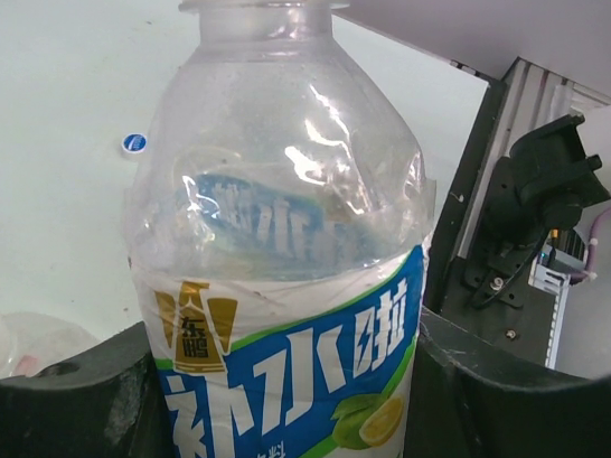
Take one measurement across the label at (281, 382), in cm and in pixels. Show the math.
True span: about 4.8 cm
Opposite edges: (165, 392), (409, 373)
Apparent span = sqrt((409 - 165)^2 + (392 - 373)^2) = 245 px
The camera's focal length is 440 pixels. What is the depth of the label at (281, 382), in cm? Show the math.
Depth = focal length * true span / apparent span = 440 * 4.8 / 245 = 8.6 cm
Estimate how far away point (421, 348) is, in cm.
9.2
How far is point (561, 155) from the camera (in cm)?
39.6
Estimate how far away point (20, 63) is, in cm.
54.8
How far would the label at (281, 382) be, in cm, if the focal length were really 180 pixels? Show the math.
Depth = focal length * true span / apparent span = 180 * 4.8 / 245 = 3.5 cm
